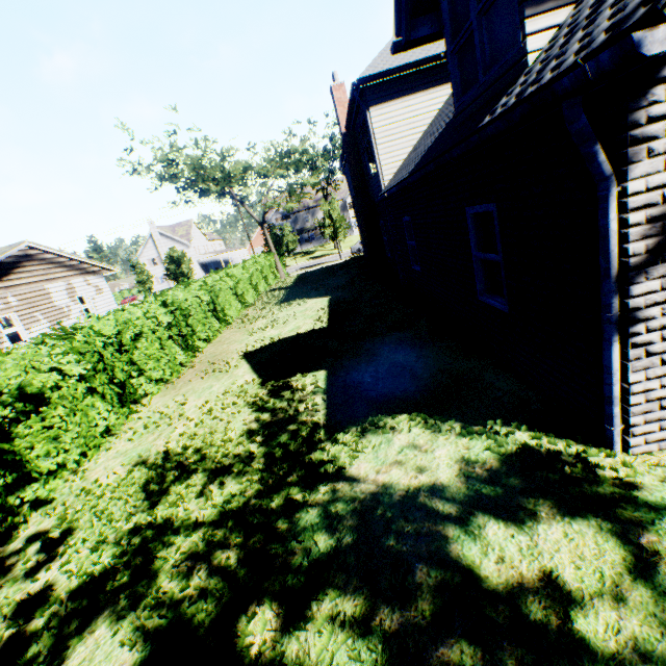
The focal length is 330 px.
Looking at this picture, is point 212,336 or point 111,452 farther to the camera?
point 212,336

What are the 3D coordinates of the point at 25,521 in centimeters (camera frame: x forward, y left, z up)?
(506, 467, -287)

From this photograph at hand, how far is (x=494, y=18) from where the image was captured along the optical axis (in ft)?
16.6

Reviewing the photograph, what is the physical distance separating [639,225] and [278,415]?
5.50 m

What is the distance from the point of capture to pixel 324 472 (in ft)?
13.6

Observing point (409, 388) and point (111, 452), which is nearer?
point (409, 388)

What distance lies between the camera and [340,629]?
2336 mm

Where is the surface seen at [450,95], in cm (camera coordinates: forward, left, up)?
(1072, -377, 765)

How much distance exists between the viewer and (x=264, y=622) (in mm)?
2533

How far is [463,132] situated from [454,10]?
7.05ft

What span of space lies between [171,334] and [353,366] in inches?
267

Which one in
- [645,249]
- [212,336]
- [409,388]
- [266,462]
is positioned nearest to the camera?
[645,249]

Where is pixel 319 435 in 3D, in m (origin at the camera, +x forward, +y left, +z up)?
(5.15, 0.20, -1.59)

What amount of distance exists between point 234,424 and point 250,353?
4349mm

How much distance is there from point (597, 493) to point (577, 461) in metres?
0.45

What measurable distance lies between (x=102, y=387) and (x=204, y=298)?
6.86 metres

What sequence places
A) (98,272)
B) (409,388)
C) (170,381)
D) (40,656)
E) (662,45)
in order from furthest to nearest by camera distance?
(98,272)
(170,381)
(409,388)
(40,656)
(662,45)

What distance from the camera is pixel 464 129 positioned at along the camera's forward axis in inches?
184

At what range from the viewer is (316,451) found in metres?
4.75

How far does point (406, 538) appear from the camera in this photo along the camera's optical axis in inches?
110

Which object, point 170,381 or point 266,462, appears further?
point 170,381

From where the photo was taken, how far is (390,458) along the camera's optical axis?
4008 mm

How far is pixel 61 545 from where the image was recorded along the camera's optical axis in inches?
174
